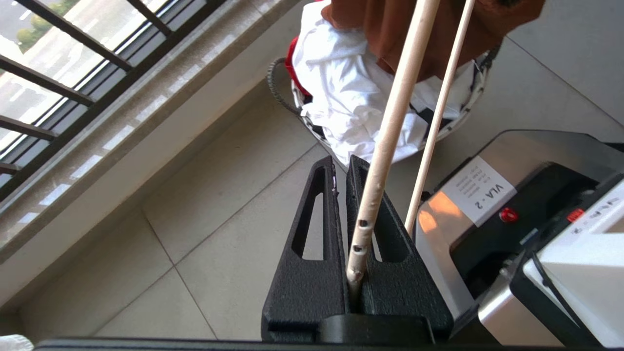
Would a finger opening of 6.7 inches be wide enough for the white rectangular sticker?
yep

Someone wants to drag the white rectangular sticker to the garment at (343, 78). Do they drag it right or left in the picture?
left

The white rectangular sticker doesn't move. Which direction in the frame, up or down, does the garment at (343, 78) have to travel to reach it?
down

